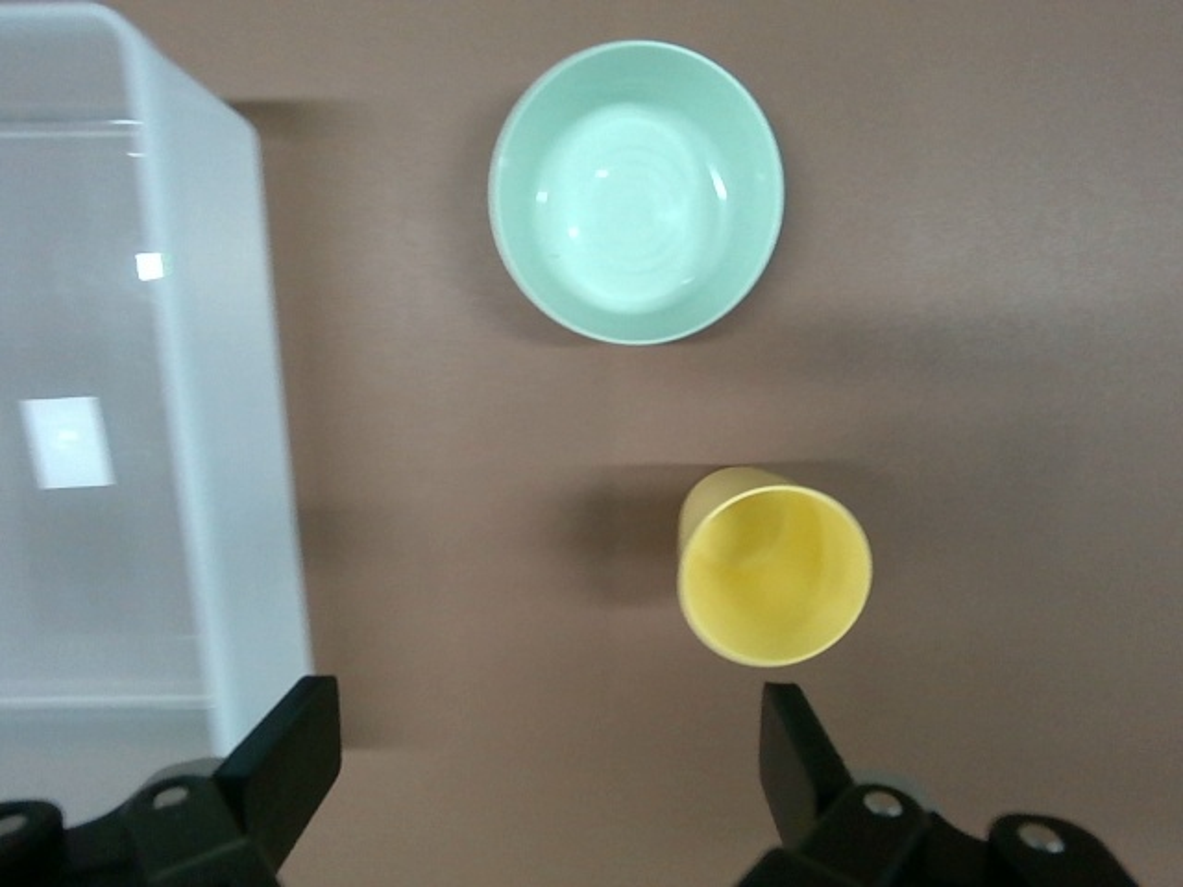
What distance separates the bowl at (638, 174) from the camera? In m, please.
~0.335 m
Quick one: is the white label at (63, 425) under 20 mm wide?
No
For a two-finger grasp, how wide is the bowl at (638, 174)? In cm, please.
~12.1 cm
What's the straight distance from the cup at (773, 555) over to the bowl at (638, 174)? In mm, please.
~199 mm
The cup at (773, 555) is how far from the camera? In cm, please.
~36.8 cm
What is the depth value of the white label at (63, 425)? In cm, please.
~35.8 cm
